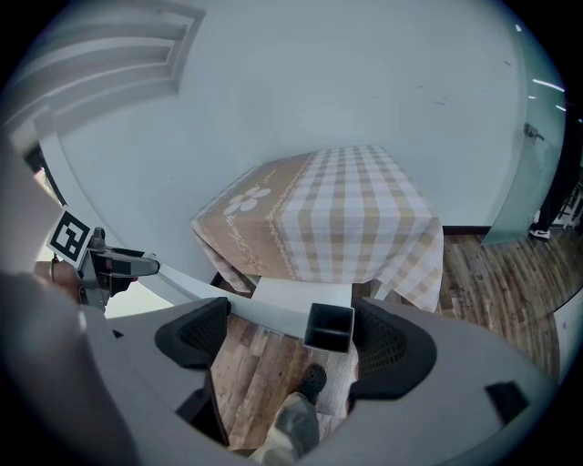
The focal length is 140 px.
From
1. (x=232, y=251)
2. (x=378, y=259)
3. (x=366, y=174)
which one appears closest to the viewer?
(x=378, y=259)

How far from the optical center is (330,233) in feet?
0.998

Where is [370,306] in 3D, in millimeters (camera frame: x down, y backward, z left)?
(46, -72, -49)

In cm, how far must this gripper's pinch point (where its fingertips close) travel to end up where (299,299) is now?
44.1

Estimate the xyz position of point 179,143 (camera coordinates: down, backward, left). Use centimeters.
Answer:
(-65.3, -74.9, 81.2)

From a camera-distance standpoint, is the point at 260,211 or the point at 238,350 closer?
the point at 260,211

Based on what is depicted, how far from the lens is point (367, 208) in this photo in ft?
0.852

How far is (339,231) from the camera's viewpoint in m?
0.292

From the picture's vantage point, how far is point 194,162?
891 millimetres

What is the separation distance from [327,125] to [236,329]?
1433mm

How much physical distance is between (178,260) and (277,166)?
92.0 centimetres

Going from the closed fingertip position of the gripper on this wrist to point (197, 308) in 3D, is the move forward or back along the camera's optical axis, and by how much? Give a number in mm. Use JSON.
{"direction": "back", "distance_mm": 40}

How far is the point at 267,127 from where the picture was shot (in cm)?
73.7

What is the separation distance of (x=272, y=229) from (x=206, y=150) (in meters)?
1.116

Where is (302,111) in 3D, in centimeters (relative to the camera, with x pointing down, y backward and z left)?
(-67.2, -62.4, -7.0)

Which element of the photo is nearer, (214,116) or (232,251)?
(232,251)

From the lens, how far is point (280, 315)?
0.289 ft

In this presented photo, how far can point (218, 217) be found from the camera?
0.432m

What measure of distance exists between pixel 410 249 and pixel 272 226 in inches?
13.80

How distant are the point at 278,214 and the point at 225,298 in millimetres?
264

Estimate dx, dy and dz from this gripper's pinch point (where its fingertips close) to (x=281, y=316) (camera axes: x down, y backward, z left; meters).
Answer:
(0.006, 0.019, -0.001)

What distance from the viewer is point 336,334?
6.9 cm

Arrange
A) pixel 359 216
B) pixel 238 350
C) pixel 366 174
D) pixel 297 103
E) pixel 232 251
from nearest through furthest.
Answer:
pixel 359 216 → pixel 366 174 → pixel 232 251 → pixel 297 103 → pixel 238 350

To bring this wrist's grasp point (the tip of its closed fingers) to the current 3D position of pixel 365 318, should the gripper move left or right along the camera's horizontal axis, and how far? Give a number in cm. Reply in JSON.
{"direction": "right", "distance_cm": 5.3}

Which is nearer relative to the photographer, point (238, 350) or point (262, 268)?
point (262, 268)

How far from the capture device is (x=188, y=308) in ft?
0.214

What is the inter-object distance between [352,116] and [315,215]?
27.49 inches
